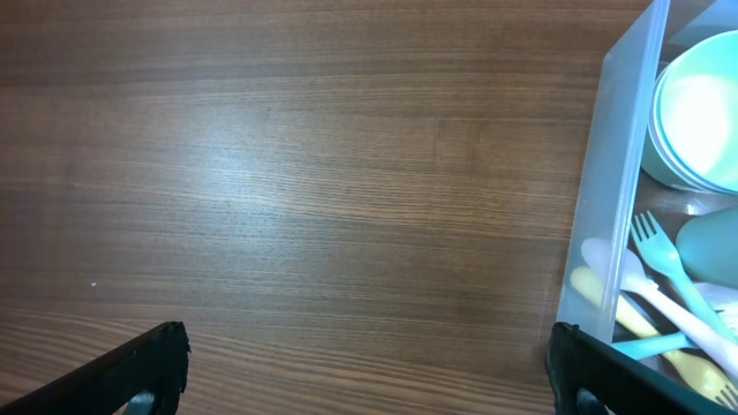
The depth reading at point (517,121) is 13.6 inches.
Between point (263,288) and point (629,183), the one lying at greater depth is point (263,288).
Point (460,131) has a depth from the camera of 13.8 inches.
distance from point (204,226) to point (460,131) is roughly 10.2 inches
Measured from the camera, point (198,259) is 14.1 inches away.
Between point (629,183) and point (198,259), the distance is 14.1 inches.
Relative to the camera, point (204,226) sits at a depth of 14.2 inches.
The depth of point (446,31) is 14.2 inches.
